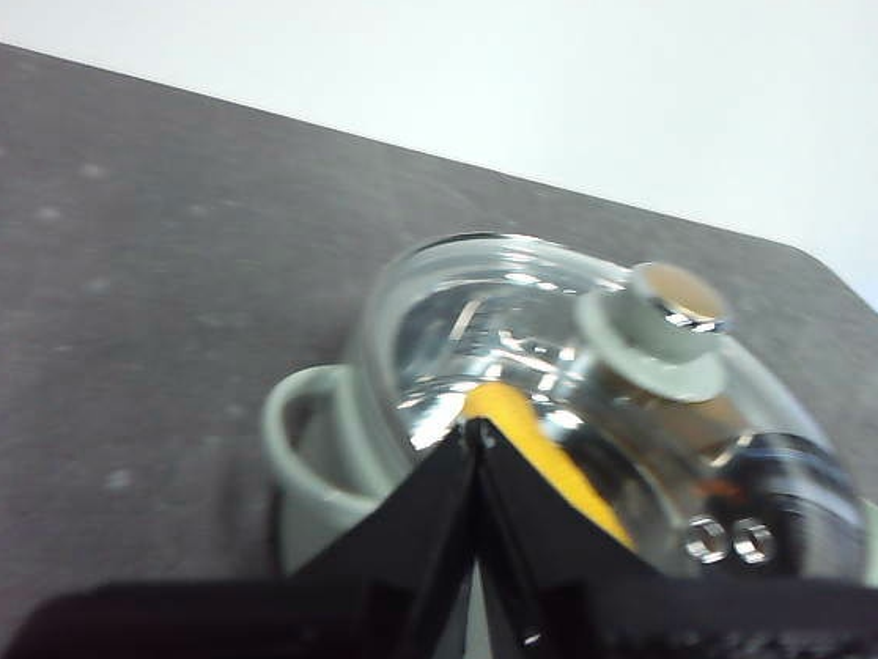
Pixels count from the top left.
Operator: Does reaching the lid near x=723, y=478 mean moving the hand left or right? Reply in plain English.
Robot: Relative to my fingers, the lid near x=723, y=478 is on my right.
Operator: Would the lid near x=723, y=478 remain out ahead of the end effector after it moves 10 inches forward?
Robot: no
